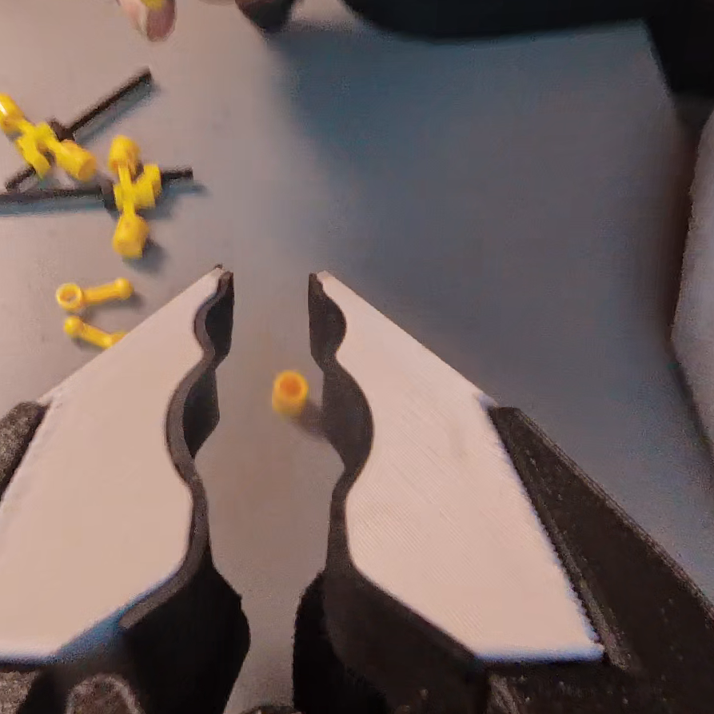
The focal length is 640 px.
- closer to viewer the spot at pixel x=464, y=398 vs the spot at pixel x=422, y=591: the spot at pixel x=422, y=591
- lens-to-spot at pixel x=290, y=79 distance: 10.2 inches
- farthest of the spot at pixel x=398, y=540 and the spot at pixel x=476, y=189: the spot at pixel x=476, y=189
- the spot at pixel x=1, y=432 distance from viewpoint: 3.4 inches
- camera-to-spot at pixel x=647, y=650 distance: 2.7 inches
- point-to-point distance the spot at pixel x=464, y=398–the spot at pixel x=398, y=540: 1.2 inches
